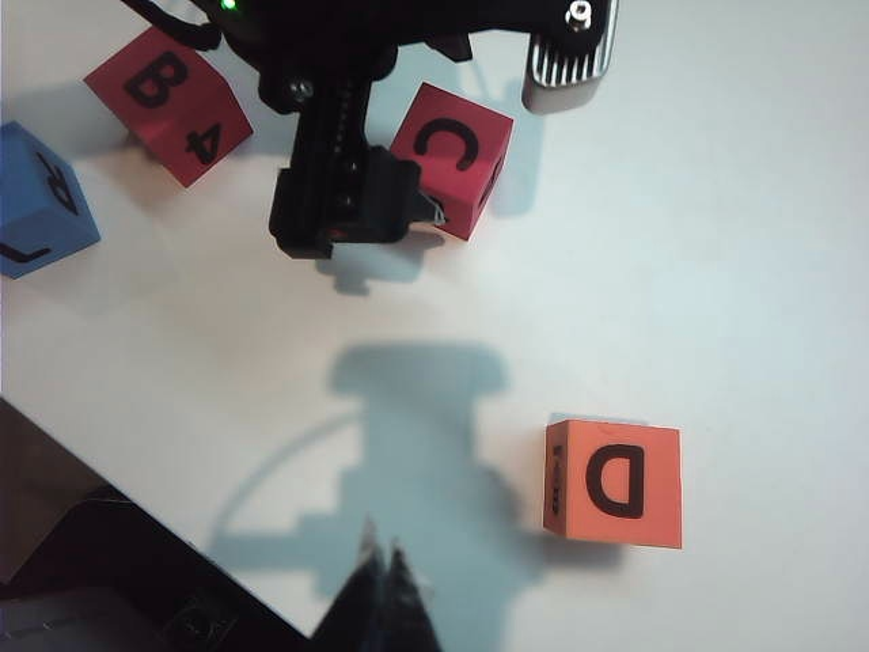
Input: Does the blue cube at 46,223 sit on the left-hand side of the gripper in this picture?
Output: Yes
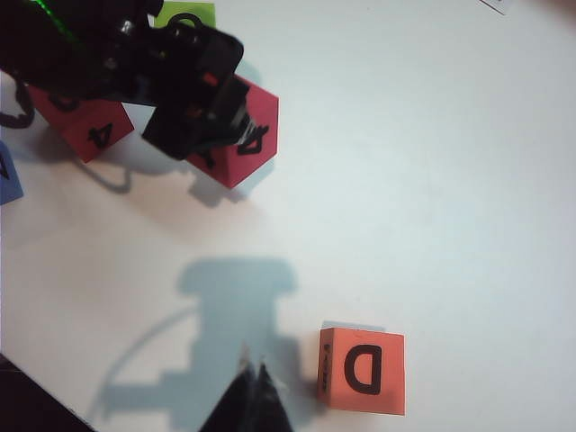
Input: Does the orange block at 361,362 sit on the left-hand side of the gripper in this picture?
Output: No
